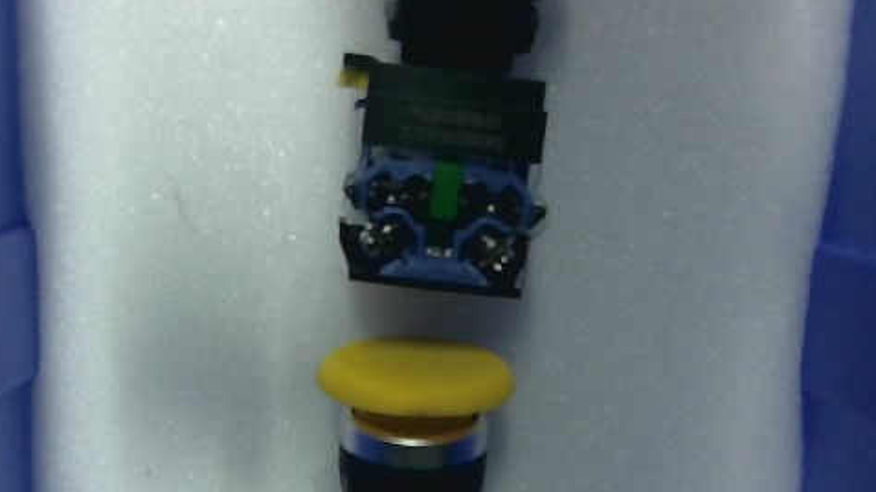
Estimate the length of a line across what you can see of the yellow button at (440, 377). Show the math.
Physical size ≈ 3.9 cm
Opposite edges: (318, 377), (511, 377)
Size in the image = 511 − 318 = 193 px
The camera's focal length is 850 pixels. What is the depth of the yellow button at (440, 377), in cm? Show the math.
Distance = focal length × physical size ÷ size in the image = 850 × 3.9 ÷ 193 = 17.2 cm
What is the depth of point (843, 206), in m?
0.18
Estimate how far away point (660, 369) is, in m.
0.20
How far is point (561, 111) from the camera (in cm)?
18.4
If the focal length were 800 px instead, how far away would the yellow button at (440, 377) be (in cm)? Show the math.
Distance = focal length × physical size ÷ size in the image = 800 × 3.9 ÷ 193 = 16.2 cm
